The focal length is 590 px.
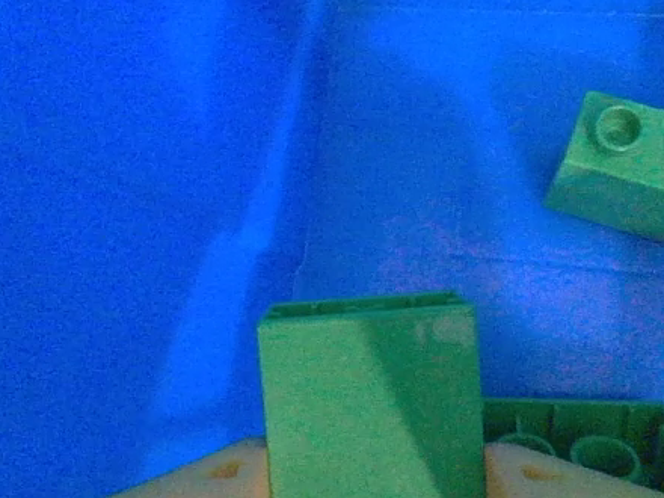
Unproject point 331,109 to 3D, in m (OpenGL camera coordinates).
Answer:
(0.000, 0.038, -0.162)

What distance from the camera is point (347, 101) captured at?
161 mm

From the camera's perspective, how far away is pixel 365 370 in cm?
8.3

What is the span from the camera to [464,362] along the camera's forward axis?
83 millimetres

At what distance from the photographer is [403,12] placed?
161mm

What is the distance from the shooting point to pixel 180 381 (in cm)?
10.8

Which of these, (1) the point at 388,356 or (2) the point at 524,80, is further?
(2) the point at 524,80

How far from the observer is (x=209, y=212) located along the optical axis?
11.6 centimetres

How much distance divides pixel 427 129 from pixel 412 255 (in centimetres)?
3.4

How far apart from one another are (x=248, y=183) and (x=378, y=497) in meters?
0.072

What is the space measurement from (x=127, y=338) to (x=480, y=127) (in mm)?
102

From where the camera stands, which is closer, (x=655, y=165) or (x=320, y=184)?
(x=655, y=165)

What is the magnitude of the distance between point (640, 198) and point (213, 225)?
0.085 metres

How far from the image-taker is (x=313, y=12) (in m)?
0.156

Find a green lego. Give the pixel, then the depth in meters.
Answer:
(371, 436), 0.083 meters

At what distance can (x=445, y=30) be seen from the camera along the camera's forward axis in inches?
6.23

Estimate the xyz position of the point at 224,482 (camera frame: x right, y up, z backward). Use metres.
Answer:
(-0.014, -0.030, -0.076)

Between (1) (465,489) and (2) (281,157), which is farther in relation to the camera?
(2) (281,157)
